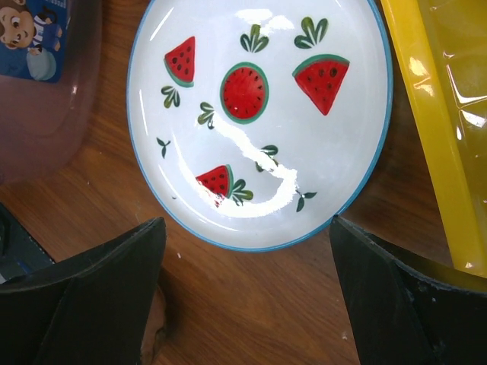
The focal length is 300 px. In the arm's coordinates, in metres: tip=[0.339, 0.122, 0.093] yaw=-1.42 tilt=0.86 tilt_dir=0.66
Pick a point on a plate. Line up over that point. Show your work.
Plate: at (259, 100)
Where the gripper would land: (293, 200)
Offset right in the image ≈ -0.026 m
Offset up in the image ≈ 0.068 m
Image right, in the arm's axes = (cos(yaw), sin(yaw)) = (cos(-1.42), sin(-1.42)) = (0.150, -0.989)
Image up, in the arm's axes = (-sin(yaw), cos(yaw)) = (0.989, 0.150)
Move = offset right × image right + offset up × image up = -0.026 × (0.150, -0.989) + 0.068 × (0.989, 0.150) = (0.063, 0.036) m
New position = tip + move = (0.339, 0.122) + (0.063, 0.036) = (0.402, 0.158) m
Distance to move = √(0.063² + 0.036²) = 0.073 m
Already lined up (within 0.02 m)? 0.073 ≥ 0.02, so no
